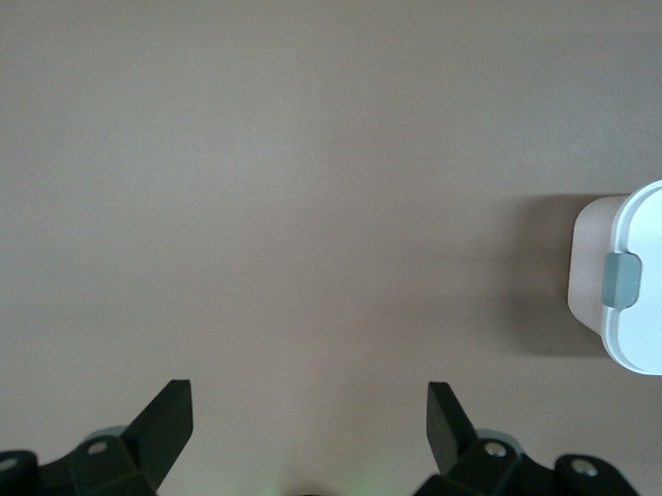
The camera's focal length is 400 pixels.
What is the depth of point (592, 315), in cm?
53.8
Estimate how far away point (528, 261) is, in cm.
61.8
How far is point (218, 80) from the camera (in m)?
0.595
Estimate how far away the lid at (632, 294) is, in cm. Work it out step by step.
Actual size ≈ 20.8 cm
Edge pixels: (632, 195), (632, 369)
Size in the image = 369 - 195 = 174 px
Depth = focal length · actual size / size in the image = 400 · 20.8 / 174 = 47.8 cm
